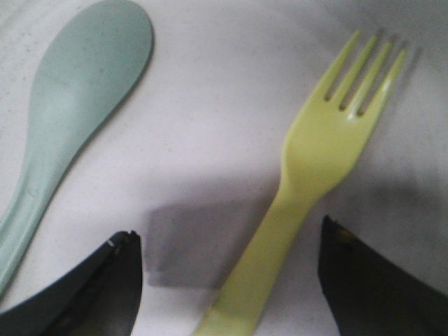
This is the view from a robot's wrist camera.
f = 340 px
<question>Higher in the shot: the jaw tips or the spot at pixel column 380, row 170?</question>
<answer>In the shot, the spot at pixel column 380, row 170 appears higher than the jaw tips.</answer>
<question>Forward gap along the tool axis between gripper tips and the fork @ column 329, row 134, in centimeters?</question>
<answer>Around 1.9 cm forward.</answer>
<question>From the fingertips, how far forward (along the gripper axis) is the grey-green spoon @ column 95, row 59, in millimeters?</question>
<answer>37 mm ahead.</answer>
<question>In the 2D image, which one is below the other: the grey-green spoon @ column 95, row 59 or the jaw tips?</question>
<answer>The jaw tips appear below the grey-green spoon @ column 95, row 59 in the 2D image.</answer>
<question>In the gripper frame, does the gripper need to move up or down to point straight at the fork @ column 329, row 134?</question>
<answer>Move the gripper up.</answer>
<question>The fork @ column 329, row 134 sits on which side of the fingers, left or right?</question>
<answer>The fork @ column 329, row 134? right.</answer>
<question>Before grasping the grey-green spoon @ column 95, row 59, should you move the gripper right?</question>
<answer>Nope</answer>
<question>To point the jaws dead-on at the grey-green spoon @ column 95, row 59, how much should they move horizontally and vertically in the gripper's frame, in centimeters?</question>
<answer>It's 5.1 cm left and 6.0 cm up.</answer>
